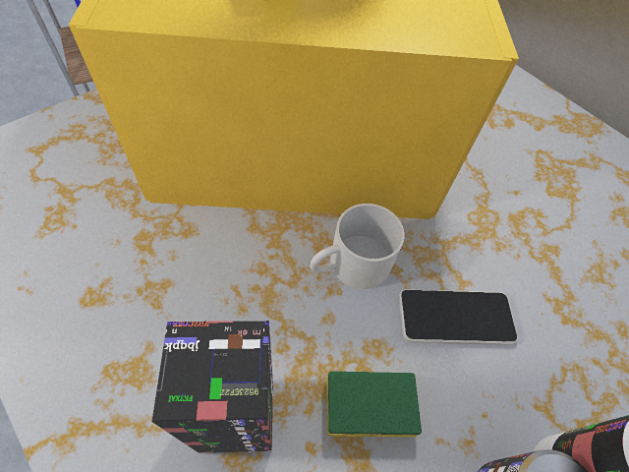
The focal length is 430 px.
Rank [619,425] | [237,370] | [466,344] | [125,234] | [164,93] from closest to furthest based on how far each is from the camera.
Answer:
[237,370] → [619,425] → [164,93] → [466,344] → [125,234]

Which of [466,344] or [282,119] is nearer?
[282,119]

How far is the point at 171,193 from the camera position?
60.3cm

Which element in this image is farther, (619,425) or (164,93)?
(164,93)

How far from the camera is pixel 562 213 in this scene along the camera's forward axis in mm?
663

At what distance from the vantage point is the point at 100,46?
1.353ft

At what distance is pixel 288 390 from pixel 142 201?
13.40 inches

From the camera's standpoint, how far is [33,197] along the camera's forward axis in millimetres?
616

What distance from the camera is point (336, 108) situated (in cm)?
46.8

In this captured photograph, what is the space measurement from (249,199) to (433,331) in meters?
0.304

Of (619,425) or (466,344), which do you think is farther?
(466,344)

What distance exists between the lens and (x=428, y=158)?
531mm

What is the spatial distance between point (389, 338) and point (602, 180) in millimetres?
467

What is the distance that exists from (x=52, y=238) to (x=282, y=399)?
377mm

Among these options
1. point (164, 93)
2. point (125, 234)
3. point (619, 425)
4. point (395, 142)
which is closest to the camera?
point (619, 425)

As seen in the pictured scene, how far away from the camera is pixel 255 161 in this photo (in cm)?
54.4

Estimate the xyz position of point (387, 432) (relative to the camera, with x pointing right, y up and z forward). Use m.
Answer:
(0.078, -0.208, 0.457)

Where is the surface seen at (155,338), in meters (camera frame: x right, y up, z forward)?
(-0.191, -0.123, 0.519)

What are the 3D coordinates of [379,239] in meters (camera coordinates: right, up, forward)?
(0.091, -0.005, 0.601)

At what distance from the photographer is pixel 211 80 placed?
44.1 cm

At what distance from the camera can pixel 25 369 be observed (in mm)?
491

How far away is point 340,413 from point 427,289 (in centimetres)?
20.5

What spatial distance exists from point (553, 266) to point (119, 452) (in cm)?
59.4
